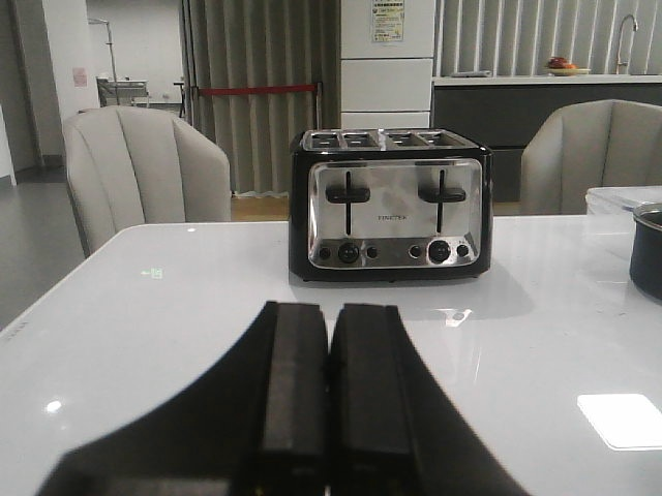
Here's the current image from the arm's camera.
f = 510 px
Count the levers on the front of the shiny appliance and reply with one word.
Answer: Two
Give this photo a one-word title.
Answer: Toaster
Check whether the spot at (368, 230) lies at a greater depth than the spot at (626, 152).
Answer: no
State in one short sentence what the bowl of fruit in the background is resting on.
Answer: It is on the counter at the back right.
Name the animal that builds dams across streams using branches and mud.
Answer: The beaver
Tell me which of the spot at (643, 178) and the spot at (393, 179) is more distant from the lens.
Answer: the spot at (643, 178)
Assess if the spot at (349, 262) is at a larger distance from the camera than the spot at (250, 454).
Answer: yes
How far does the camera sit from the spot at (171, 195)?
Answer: about 1561 millimeters
